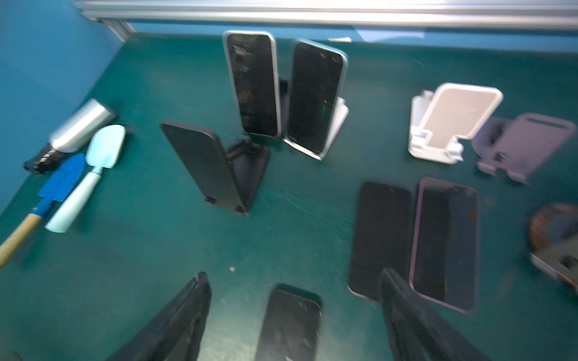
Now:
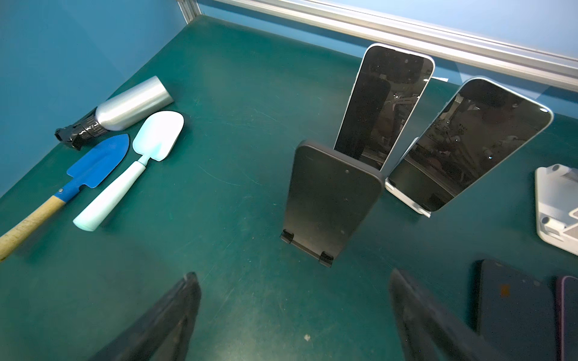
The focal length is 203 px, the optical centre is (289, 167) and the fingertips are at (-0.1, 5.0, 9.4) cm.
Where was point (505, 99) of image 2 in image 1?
[317, 53]
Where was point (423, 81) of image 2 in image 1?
[268, 51]
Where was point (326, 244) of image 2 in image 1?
[234, 198]
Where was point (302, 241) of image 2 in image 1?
[221, 201]
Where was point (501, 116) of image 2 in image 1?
[320, 67]
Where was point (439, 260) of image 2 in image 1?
[332, 190]
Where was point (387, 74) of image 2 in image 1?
[246, 52]
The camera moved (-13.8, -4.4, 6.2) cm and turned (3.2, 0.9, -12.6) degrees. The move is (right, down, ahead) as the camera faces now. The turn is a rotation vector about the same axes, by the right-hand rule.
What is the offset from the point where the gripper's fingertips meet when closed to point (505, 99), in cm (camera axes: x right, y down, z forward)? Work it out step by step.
Same point in image 1: (317, 53)
Lens distortion: small
Without the rotation = (317, 53) rotated by (-3.2, -0.9, 12.6) degrees = (335, 76)
Shift in x = 335 - 505 = -170 px
Pixels from centre = 335 - 289 = 46 px
Depth = (focal length * move right - pixels from centre * move ahead) / shift = (203 * (-13.8) - 46 * 6.2) / (-170) = (-2801.4 - 285.2) / (-170) = -3086.6 / (-170) = 18.2 cm
Right of the camera ≈ 19.4 cm
Down from the camera ≈ -5.6 cm
From the fingertips = (right, down, depth) - fingertips = (19.4, -5.6, 18.2) - (-0.1, 5.0, 9.4) = (19.5, -10.6, 8.8) cm
If I closed now, would that point be between the fingertips? no
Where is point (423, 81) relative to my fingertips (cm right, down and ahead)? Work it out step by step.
Same point in image 1: (268, 51)
Lens distortion: small
Without the rotation = (268, 51) rotated by (-3.2, -0.9, 12.6) degrees = (289, 63)
Shift in x = 289 - 423 = -134 px
Pixels from centre = 289 - 289 = 0 px
Depth = (focal length * move right - pixels from centre * move ahead) / shift = (203 * (-13.8) - 0 * 6.2) / (-134) = (-2801.4 - 0) / (-134) = -2801.4 / (-134) = 20.9 cm
Right of the camera ≈ 13.7 cm
Down from the camera ≈ -8.3 cm
From the fingertips = (right, down, depth) - fingertips = (13.7, -8.3, 20.9) - (-0.1, 5.0, 9.4) = (13.8, -13.3, 11.5) cm
If I closed now, would that point be between the fingertips? no
